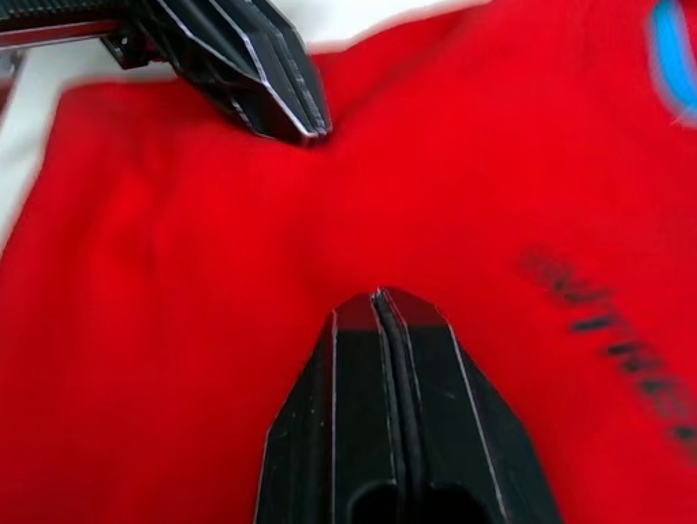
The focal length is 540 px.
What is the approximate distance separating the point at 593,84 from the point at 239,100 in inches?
3.91

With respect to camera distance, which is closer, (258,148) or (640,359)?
(640,359)

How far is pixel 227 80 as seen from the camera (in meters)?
0.144

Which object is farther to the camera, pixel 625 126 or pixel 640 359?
pixel 625 126

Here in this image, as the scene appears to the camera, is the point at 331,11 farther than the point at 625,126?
Yes

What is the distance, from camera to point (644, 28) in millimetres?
162

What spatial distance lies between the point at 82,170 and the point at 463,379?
5.00 inches

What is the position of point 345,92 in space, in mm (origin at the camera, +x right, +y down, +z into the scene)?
(-1, -50, 157)

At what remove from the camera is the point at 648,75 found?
0.154 meters

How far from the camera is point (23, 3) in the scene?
0.146 meters

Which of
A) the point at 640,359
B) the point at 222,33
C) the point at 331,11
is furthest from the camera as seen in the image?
the point at 331,11

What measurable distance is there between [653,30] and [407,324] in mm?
145

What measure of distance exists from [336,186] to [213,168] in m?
0.036

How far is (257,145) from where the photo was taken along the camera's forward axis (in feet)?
0.486

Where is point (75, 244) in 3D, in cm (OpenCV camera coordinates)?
(-6.9, -0.4, 13.5)

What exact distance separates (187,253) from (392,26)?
0.106 metres

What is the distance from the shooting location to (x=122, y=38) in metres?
0.172

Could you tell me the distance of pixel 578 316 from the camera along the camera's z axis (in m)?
0.099

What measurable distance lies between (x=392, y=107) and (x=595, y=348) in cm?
8.0

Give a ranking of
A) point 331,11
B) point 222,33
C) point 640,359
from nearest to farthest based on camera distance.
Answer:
point 640,359 → point 222,33 → point 331,11

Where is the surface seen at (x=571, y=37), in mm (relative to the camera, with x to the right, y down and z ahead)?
(65, -65, 156)

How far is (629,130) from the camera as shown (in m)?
0.143

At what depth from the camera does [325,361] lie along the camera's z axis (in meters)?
0.071
